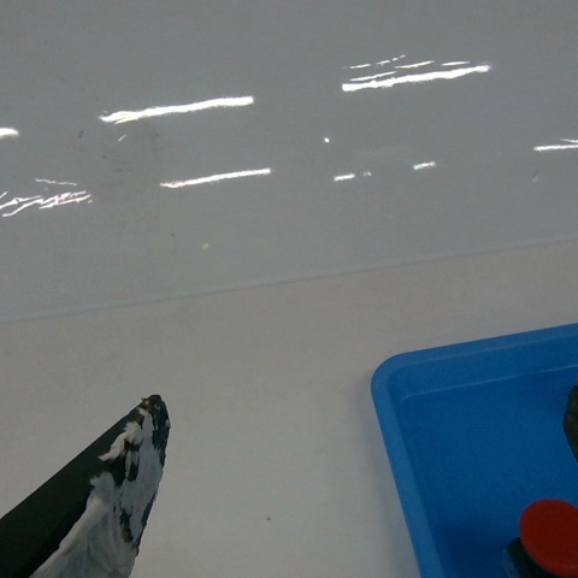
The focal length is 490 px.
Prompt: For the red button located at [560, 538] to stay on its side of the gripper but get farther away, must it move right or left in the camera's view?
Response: Right.

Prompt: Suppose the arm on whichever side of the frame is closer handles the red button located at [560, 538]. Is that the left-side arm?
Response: No.

